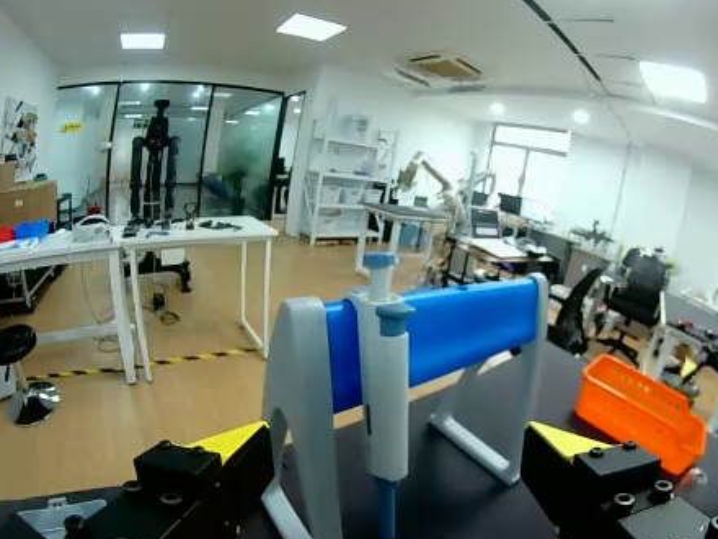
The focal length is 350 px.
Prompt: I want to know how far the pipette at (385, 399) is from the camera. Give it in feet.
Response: About 0.6 ft from the camera.

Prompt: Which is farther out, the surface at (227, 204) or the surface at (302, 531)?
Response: That would be the surface at (227, 204).

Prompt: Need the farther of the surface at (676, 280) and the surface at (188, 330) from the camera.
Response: That's the surface at (676, 280).

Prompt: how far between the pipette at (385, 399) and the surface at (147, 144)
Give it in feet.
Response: ~9.8 ft

